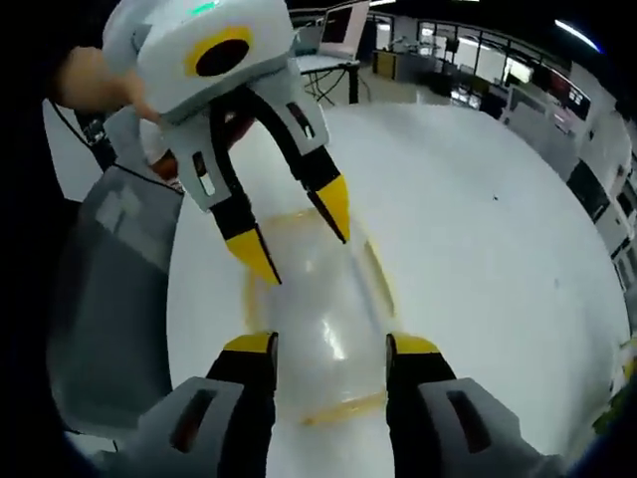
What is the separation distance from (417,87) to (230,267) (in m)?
4.910

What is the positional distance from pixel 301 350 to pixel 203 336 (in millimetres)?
122

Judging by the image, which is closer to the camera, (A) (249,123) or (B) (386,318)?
(A) (249,123)

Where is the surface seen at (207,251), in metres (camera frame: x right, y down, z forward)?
(-0.175, 0.013, 0.275)

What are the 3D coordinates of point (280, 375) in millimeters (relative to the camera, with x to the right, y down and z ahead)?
(-48, 137, 182)

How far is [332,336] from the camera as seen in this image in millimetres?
206

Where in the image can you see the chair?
(109,299)

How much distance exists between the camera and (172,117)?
0.238 feet

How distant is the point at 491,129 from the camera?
526 mm

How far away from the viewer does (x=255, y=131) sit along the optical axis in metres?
0.490

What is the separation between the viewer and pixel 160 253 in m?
0.280

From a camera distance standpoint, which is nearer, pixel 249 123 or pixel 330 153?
pixel 249 123

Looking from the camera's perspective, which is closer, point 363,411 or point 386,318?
point 363,411

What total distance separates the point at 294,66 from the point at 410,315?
0.248 meters

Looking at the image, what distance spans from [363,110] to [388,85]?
12.879 feet

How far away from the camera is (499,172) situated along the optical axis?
1.198 ft

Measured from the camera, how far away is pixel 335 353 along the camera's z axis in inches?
7.68

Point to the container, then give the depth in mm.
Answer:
(318, 319), 217 mm

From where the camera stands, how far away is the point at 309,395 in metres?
0.169
